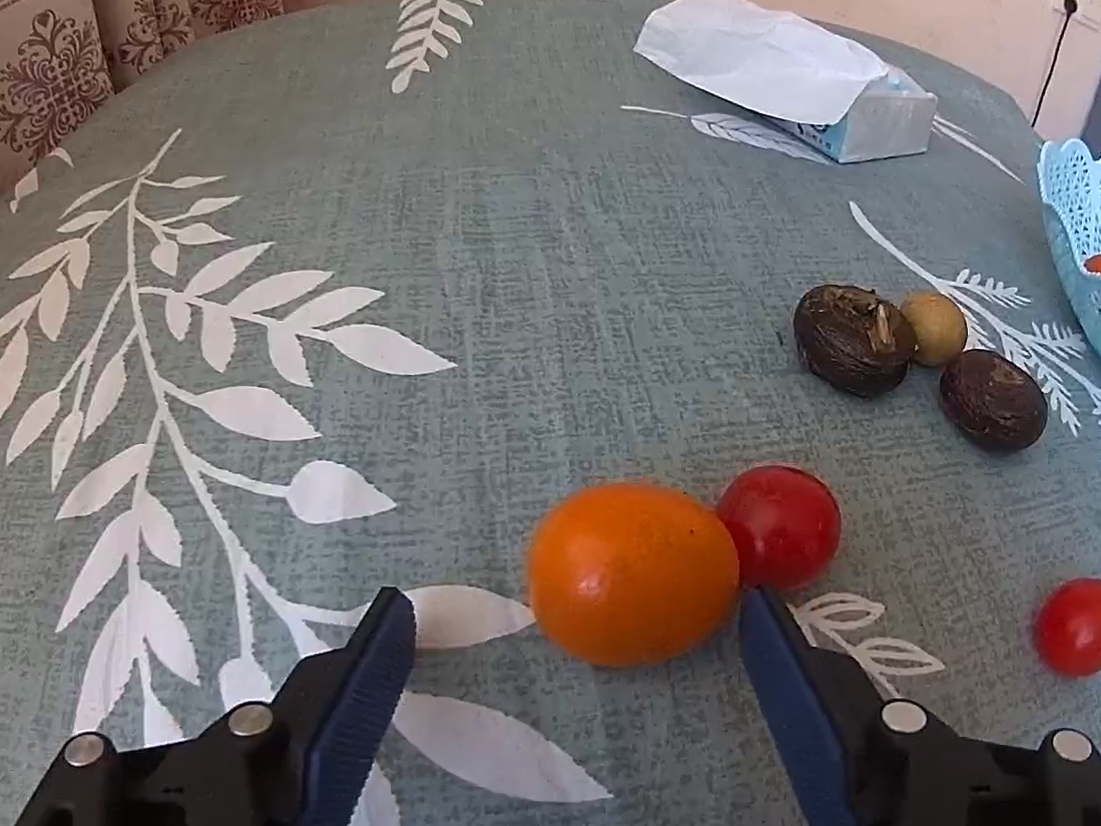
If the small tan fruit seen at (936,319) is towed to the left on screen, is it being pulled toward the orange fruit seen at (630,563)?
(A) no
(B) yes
B
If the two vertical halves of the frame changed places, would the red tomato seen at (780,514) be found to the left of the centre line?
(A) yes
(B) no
A
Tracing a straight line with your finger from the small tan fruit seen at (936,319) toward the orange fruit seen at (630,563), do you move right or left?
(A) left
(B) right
A
